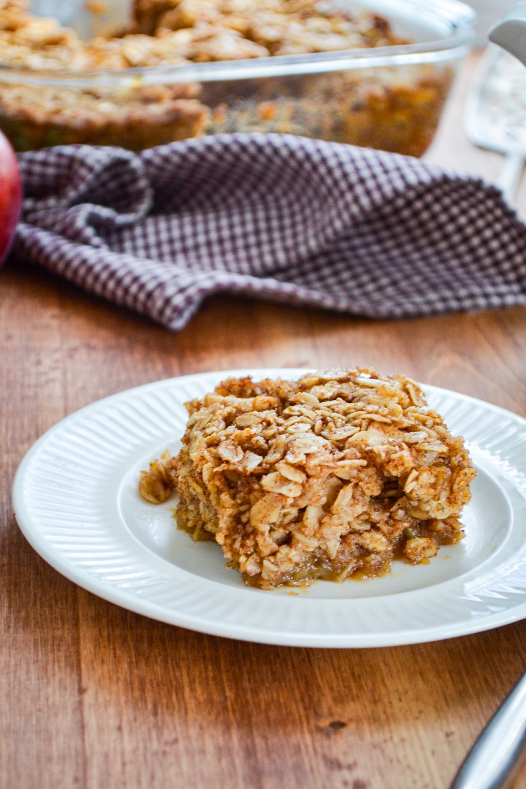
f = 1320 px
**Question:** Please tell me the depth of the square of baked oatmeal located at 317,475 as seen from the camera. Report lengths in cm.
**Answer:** 37.8

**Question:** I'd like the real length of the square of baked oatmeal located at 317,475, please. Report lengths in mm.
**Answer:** 97

